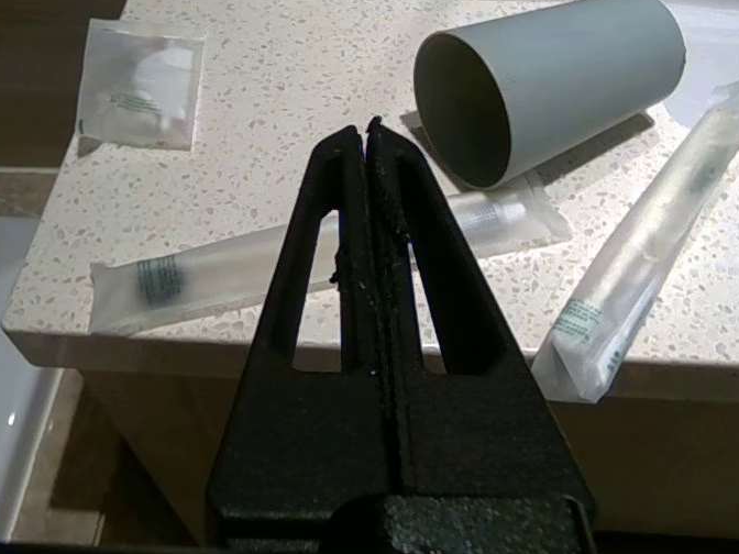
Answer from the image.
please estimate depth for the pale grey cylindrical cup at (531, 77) 30.2cm
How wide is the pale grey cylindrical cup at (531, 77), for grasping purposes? 6.3cm
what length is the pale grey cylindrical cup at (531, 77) 12.7cm
